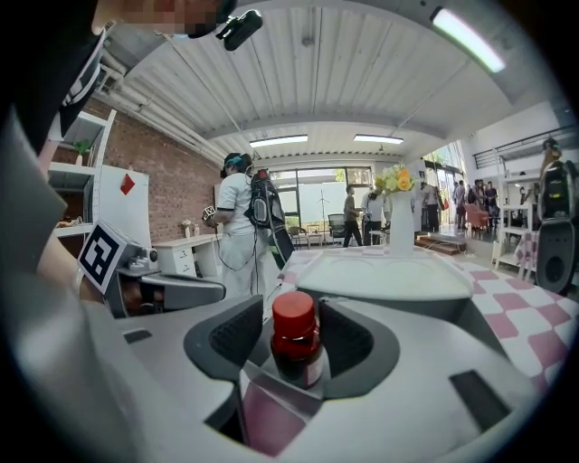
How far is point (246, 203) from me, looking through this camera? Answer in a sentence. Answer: From the viewpoint of this photo, point (246, 203) is 3 feet away.
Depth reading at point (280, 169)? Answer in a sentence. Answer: Relative to the camera, point (280, 169) sits at a depth of 14 feet.
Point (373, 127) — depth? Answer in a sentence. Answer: The camera is separated from point (373, 127) by 8 feet.
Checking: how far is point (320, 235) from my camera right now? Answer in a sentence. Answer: Point (320, 235) has a depth from the camera of 14 feet.
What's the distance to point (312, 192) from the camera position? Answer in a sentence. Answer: Point (312, 192) is at a depth of 14 feet.
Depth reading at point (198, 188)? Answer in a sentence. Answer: Point (198, 188) has a depth from the camera of 9 feet.
